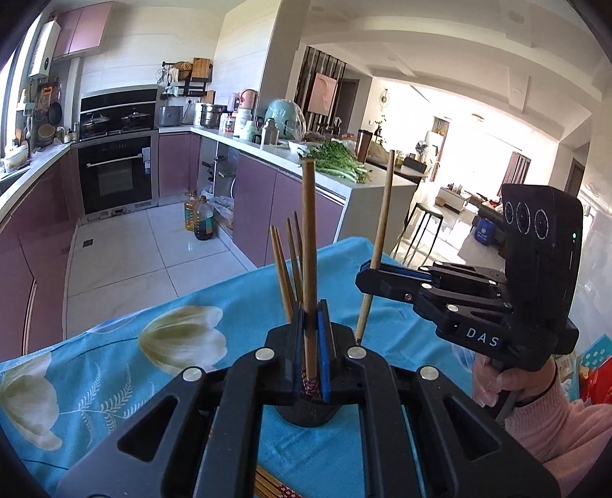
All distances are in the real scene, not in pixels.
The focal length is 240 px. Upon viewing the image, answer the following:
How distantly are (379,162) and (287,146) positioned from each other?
1282 millimetres

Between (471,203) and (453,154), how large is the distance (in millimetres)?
1486

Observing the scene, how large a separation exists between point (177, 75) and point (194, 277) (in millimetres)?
2196

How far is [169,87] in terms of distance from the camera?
5.789ft

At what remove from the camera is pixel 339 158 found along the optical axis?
0.884m

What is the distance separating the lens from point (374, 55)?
2842 millimetres

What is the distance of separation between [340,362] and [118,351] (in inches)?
11.85

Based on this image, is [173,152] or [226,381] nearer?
[226,381]

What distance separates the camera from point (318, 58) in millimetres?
2859

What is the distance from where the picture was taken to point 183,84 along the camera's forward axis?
187.0 cm

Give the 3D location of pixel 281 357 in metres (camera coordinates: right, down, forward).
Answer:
(-0.010, 0.040, 0.079)

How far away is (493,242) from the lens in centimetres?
318.4

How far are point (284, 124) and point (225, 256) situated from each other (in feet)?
3.423

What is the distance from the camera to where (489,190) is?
424.2 centimetres

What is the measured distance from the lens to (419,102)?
4504mm

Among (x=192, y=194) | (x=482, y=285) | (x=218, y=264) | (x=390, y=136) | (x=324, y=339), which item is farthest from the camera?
(x=390, y=136)

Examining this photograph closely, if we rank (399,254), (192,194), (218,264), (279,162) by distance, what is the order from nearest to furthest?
1. (279,162)
2. (218,264)
3. (192,194)
4. (399,254)

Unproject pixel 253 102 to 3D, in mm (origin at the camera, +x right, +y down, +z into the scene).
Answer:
(-413, -1110, 1516)

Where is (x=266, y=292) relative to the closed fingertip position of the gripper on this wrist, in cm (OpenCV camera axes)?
(-6.8, 3.7, 24.8)

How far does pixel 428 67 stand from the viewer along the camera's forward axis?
265.4cm

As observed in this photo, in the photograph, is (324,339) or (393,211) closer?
(324,339)

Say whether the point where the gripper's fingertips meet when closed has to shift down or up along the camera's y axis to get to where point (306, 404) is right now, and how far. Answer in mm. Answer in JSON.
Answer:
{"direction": "down", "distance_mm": 115}

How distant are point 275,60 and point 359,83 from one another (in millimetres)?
3145

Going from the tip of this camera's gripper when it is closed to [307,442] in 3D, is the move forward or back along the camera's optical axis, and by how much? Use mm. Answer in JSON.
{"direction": "forward", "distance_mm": 65}

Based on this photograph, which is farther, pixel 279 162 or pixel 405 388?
pixel 279 162

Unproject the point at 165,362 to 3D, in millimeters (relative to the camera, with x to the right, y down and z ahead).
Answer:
(-182, 145, 234)

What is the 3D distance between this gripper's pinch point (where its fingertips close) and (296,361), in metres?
0.053
